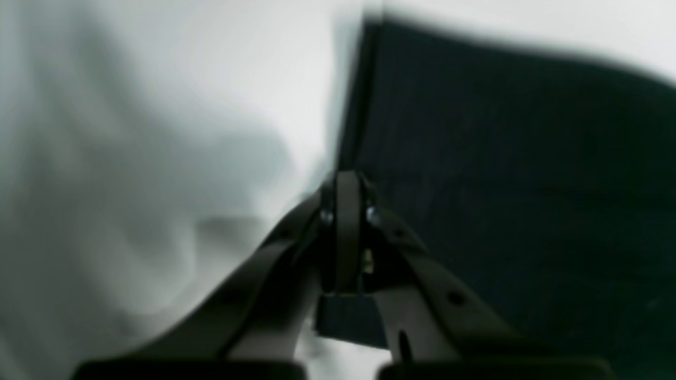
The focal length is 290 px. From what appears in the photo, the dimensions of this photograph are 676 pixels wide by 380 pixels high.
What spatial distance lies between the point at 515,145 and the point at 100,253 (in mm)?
290

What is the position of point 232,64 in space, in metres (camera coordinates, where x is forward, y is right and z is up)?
(0.176, -0.068, 0.079)

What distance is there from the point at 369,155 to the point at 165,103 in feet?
0.446

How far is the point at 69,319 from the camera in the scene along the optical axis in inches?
8.34

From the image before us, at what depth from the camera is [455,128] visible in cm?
17.8

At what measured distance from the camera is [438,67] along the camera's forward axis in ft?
0.574

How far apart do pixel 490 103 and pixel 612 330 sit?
157 mm

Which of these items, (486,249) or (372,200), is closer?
(372,200)

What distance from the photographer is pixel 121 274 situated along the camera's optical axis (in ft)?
0.669

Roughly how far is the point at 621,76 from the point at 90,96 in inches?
12.93

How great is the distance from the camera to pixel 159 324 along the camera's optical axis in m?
0.206

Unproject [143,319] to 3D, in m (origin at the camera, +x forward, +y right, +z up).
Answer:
(0.206, -0.145, -0.091)

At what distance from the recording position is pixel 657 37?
0.500ft

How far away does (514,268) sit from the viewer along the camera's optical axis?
17.7 centimetres

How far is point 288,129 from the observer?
179 millimetres

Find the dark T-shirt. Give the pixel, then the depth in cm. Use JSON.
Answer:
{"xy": [528, 185], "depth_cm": 17.6}

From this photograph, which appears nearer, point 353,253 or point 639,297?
point 353,253
